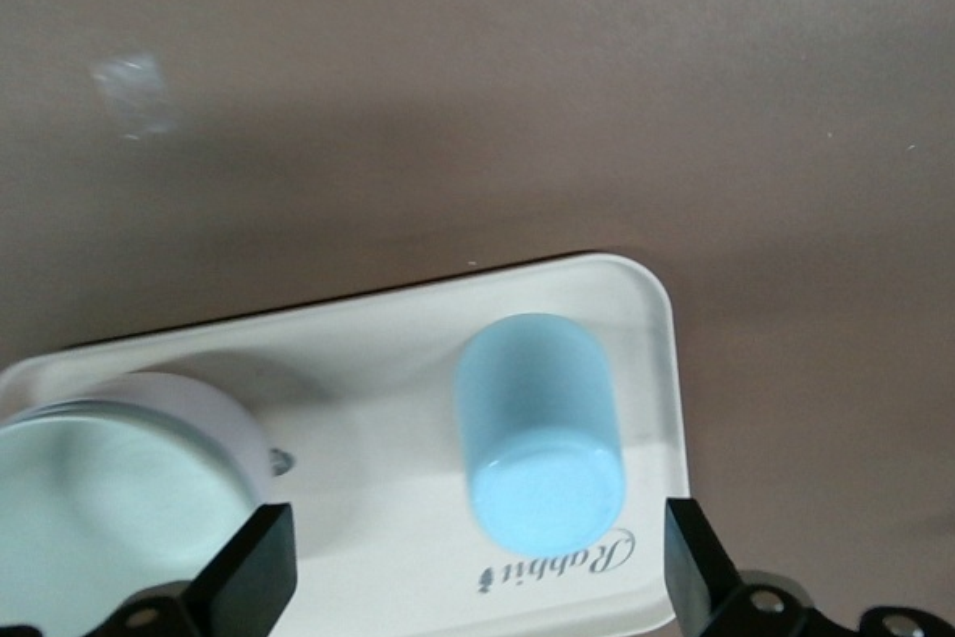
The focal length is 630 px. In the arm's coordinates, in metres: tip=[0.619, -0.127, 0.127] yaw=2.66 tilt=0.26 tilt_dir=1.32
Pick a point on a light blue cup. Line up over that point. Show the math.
Light blue cup: at (537, 417)
Going straight down, the gripper lands at: (481, 317)
Gap right in the picture ≈ 0.019 m
Gap up in the picture ≈ -0.007 m
Picture right, in the arm's axes = (cos(yaw), sin(yaw)) = (cos(2.66), sin(2.66)) = (-0.886, 0.463)
Picture up, in the arm's axes = (-sin(yaw), cos(yaw)) = (-0.463, -0.886)
Move = gap right × picture right + gap up × picture up = 0.019 × (-0.886, 0.463) + (-0.007) × (-0.463, -0.886) = (-0.014, 0.015) m
Goal = tip + move = (0.619, -0.127) + (-0.014, 0.015) = (0.605, -0.112) m
Distance to move = √((-0.014)² + 0.015²) = 0.021 m
Lined up before moving (within 0.02 m)? 0.021 ≥ 0.02, so no
